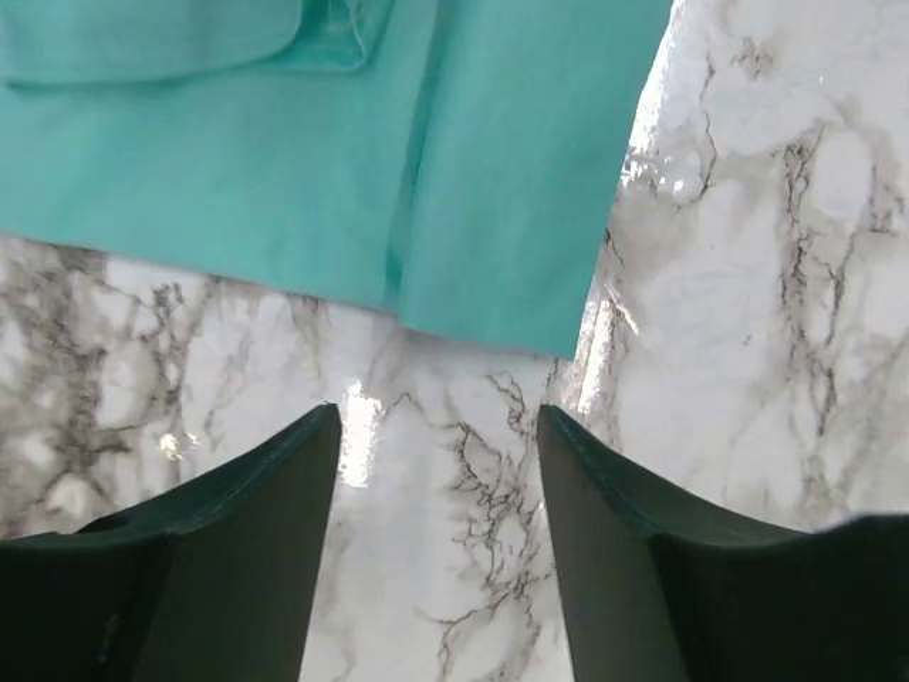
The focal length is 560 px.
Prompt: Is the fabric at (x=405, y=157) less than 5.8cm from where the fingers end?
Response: no

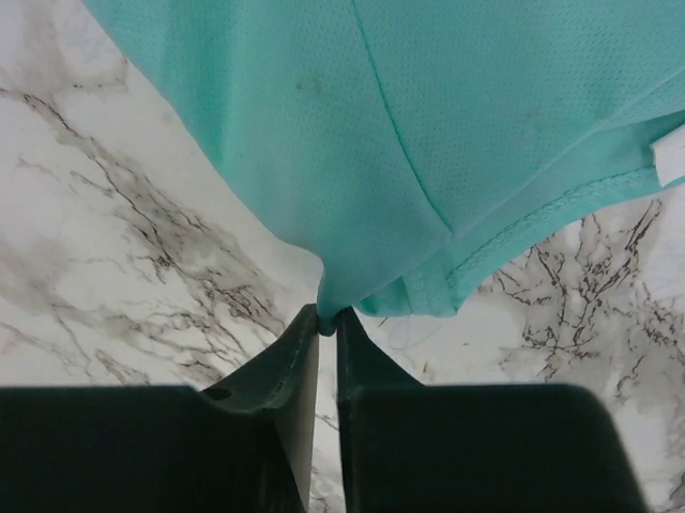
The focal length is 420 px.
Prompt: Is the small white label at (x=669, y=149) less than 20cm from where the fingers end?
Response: yes

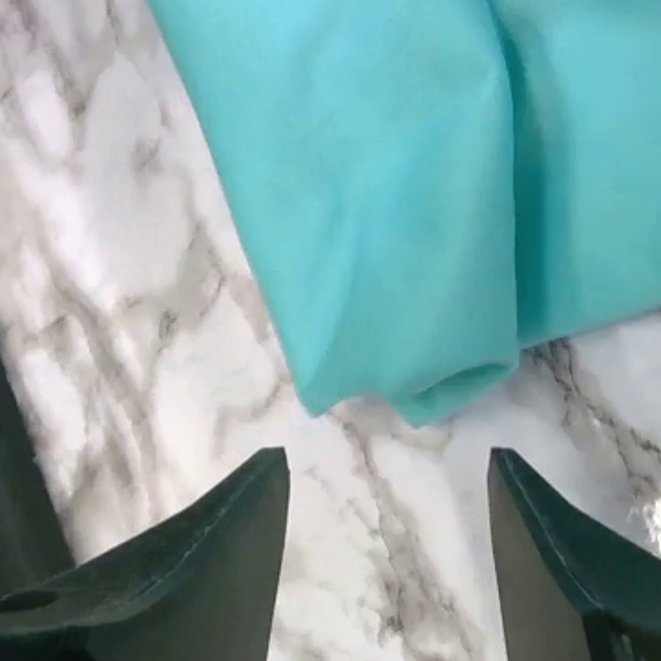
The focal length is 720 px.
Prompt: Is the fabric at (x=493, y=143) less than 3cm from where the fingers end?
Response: no

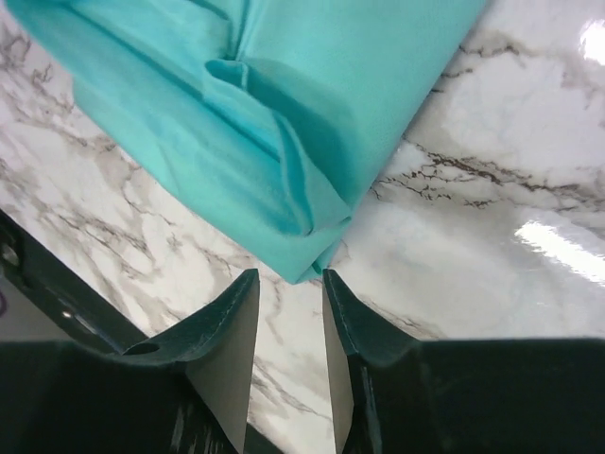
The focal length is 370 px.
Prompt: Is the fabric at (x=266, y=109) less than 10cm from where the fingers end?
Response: yes

